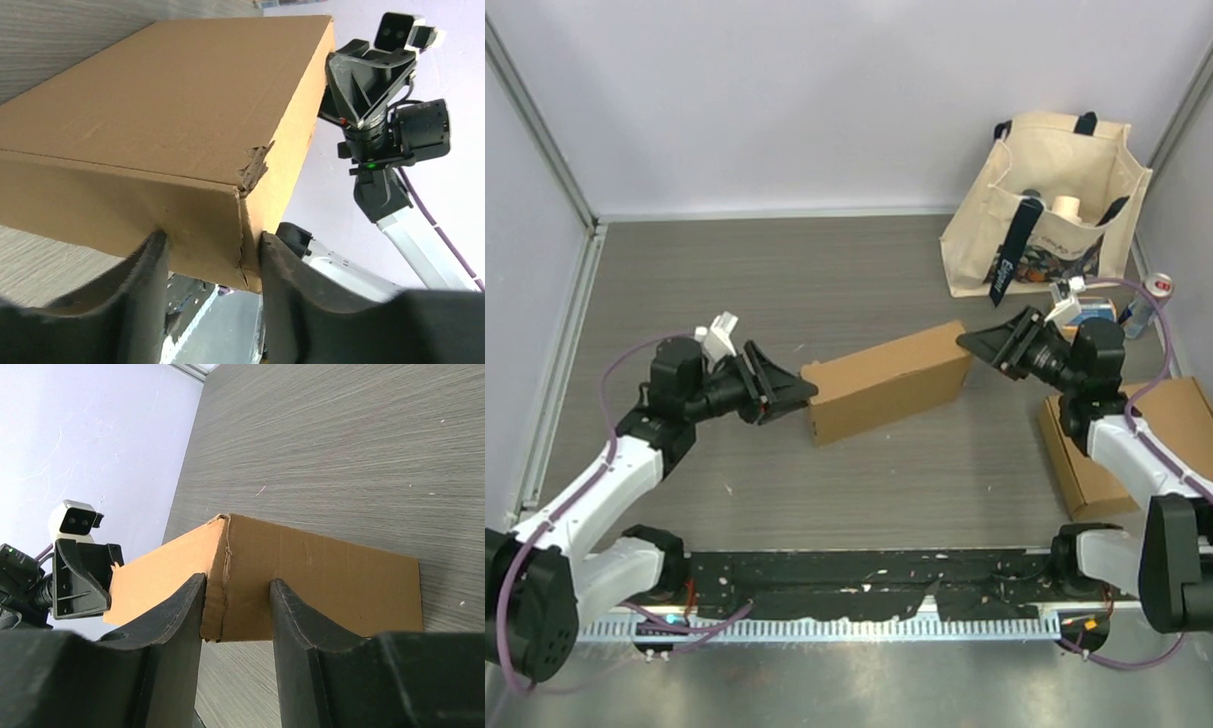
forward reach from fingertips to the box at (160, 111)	5 centimeters
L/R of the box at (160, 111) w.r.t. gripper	left
